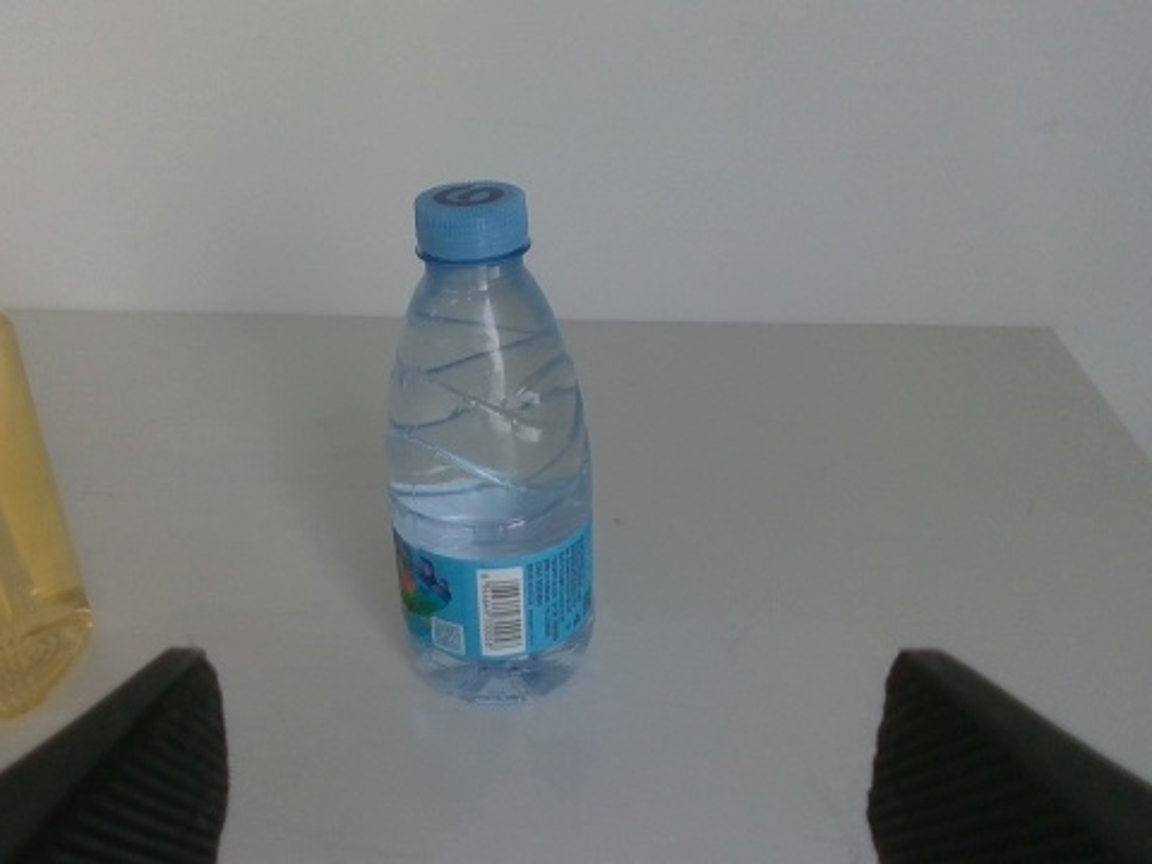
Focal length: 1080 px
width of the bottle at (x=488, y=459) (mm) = 61
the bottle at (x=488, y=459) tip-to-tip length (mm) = 164
